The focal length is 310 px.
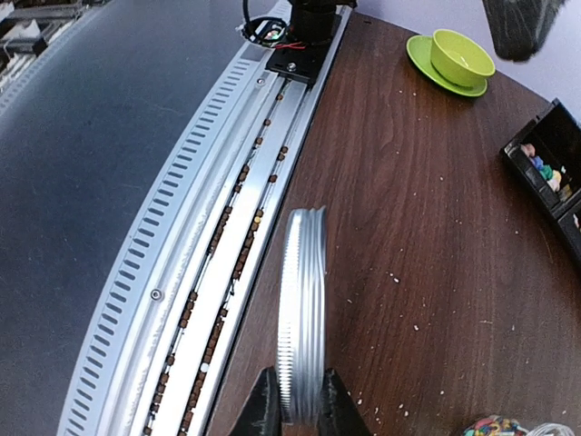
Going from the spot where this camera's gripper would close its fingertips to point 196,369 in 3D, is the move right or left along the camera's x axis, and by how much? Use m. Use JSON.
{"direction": "left", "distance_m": 0.084}

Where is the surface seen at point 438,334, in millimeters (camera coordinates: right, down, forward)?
(140, 116, 262)

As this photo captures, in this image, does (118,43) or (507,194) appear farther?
(118,43)

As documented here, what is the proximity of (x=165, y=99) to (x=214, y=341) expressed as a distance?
0.282 metres

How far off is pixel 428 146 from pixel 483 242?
136 mm

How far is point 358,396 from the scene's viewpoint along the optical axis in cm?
23.3

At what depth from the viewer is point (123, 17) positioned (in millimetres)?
414

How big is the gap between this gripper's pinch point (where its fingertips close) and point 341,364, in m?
0.173

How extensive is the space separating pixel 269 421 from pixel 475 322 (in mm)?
290

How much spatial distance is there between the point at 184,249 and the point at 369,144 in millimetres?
230

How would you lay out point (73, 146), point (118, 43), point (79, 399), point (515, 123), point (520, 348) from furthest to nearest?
point (515, 123)
point (118, 43)
point (73, 146)
point (520, 348)
point (79, 399)

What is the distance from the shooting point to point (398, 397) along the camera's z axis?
0.768 feet

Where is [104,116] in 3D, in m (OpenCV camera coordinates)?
(-0.236, -0.122, 0.318)

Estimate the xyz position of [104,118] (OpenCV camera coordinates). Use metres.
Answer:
(-0.234, -0.120, 0.317)

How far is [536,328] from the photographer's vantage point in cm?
27.2

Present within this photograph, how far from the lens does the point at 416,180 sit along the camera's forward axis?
1.088ft

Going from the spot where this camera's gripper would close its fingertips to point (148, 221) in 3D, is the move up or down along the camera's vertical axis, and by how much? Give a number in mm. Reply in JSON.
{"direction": "up", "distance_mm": 49}

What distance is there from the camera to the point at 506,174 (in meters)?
0.359

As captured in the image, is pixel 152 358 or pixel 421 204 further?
pixel 421 204

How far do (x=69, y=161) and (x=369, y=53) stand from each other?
44.4cm

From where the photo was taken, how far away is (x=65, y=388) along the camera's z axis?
196 millimetres

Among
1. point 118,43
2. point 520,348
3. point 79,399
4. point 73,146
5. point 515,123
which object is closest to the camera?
point 79,399

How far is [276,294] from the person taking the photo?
10.36 inches

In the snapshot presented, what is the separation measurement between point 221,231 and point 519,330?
0.346m

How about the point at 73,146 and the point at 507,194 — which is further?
the point at 507,194

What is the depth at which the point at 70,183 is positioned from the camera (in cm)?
27.7

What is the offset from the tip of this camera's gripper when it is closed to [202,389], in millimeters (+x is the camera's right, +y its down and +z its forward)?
(-79, 90, 129)
